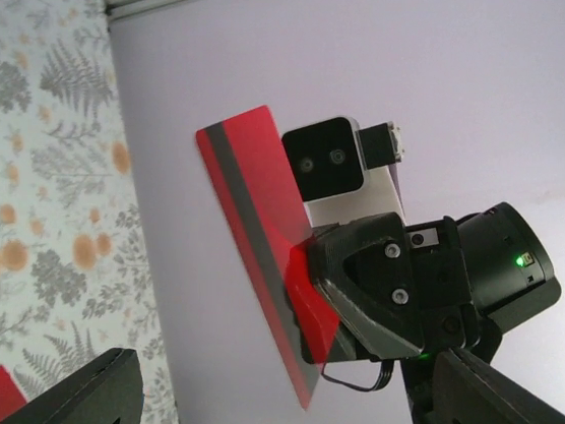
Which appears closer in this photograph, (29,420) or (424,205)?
(29,420)

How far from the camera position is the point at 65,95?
533 millimetres

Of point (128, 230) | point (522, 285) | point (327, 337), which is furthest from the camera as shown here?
point (128, 230)

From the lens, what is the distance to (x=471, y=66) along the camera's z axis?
64.5cm

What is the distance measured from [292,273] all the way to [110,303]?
46.9 cm

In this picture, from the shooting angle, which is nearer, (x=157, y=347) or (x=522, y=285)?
(x=522, y=285)

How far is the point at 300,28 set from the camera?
684mm

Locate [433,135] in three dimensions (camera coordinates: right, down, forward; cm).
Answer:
(22.6, -11.4, 65.8)

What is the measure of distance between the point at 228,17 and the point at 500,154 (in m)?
0.469

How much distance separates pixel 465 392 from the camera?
0.255 feet

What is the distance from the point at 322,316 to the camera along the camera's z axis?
155mm

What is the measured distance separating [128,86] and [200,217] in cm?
25.0

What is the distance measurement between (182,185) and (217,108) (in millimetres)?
138

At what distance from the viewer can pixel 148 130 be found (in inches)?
28.76

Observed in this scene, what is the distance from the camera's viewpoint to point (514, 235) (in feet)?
0.856

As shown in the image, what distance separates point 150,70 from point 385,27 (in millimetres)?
382

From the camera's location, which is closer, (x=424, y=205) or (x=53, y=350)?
(x=53, y=350)

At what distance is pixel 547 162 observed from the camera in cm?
63.4

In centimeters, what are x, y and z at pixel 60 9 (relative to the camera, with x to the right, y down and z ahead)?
(-28.1, -25.5, 55.1)

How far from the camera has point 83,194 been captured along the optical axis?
53.4 centimetres

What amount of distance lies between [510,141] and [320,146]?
514 millimetres

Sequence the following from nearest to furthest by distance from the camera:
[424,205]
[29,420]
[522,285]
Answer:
[29,420] → [522,285] → [424,205]

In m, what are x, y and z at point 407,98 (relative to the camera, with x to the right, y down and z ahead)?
(0.189, -0.171, 0.662)
